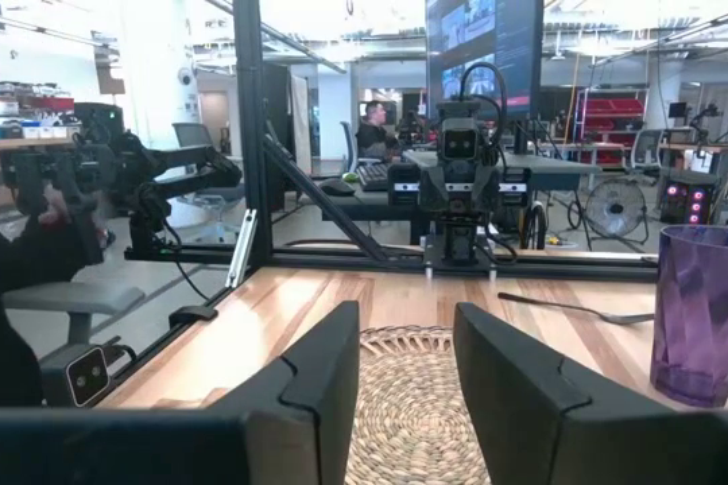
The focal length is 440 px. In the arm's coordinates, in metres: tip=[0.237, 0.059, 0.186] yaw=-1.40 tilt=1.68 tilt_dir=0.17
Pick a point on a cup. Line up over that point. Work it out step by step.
Cup: at (720, 262)
Spot straight below the gripper: below the image
Offset right in the image ≈ 0.281 m
Offset up in the image ≈ 0.239 m
Image right, in the arm's axes = (cos(yaw), sin(yaw)) = (cos(-1.40), sin(-1.40)) = (0.170, -0.985)
Image up, in the arm's axes = (-sin(yaw), cos(yaw)) = (0.985, 0.170)
Move = offset right × image right + offset up × image up = 0.281 × (0.170, -0.985) + 0.239 × (0.985, 0.170) = (0.283, -0.236) m
Target = tip + move = (0.237, 0.059) + (0.283, -0.236) = (0.520, -0.177) m
Distance to move = √(0.283² + (-0.236)²) = 0.368 m
Lined up before the move (within 0.02 m)? 0.368 ≥ 0.02, so no
